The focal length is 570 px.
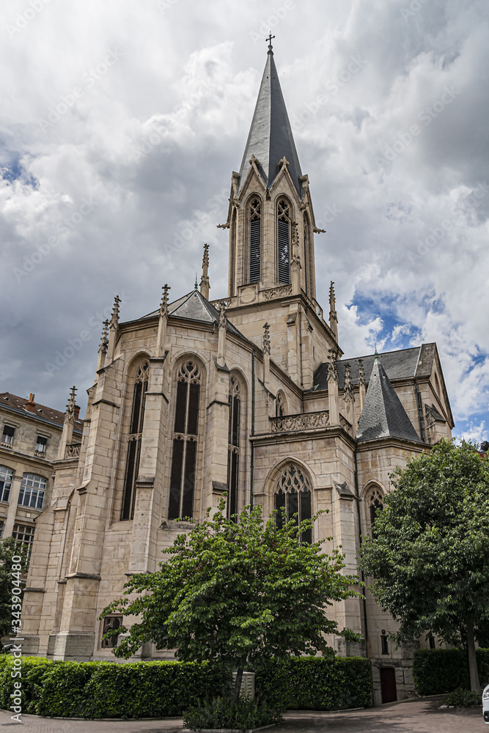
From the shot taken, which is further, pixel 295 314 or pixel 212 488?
pixel 295 314

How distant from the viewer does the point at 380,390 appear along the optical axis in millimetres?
27266

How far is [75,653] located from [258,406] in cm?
1227

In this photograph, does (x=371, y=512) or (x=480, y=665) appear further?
(x=371, y=512)

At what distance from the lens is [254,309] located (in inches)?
1423

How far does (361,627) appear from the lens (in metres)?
21.1

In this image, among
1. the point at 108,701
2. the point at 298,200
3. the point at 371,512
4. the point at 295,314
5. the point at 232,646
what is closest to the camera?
the point at 232,646

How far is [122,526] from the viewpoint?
69.4ft

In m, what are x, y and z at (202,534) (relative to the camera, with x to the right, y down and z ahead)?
(-1.11, 4.49, 15.09)

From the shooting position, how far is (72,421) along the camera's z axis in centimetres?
2978

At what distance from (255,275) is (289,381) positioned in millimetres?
9928

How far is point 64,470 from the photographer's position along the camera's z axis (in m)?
27.9

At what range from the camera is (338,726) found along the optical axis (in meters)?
14.1

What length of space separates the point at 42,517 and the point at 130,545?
7.77 m

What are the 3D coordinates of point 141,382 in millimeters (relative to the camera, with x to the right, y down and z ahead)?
(-4376, 672, 24125)

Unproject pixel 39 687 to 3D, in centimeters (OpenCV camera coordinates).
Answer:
(-584, 915, 1611)

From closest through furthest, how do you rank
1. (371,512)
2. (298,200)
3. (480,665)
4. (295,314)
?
(480,665), (371,512), (295,314), (298,200)

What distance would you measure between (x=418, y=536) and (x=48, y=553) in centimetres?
1671

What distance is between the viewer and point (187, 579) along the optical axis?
553 inches

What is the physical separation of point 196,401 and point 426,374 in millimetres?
15946

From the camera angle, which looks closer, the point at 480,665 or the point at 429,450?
the point at 480,665

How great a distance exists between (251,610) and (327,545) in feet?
28.8

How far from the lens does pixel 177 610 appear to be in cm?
1383
